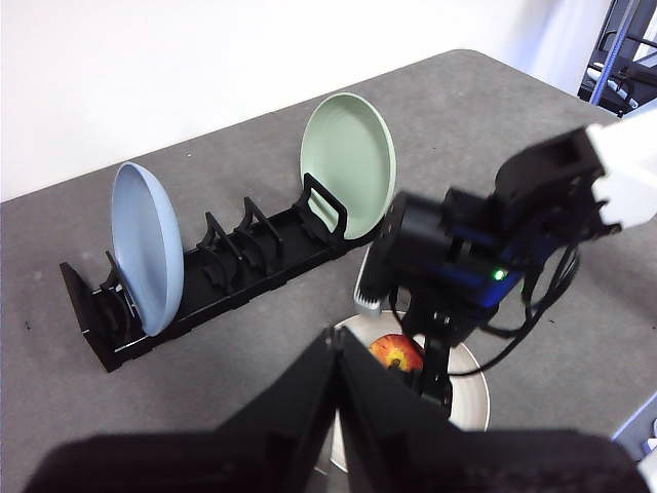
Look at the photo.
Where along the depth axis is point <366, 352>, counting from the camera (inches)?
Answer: 4.4
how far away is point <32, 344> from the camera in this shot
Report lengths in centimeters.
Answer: 56.7
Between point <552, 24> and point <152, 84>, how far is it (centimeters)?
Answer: 111.8
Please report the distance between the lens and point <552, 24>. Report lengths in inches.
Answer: 51.8
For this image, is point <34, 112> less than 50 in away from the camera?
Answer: Yes
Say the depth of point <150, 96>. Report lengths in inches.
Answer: 31.1
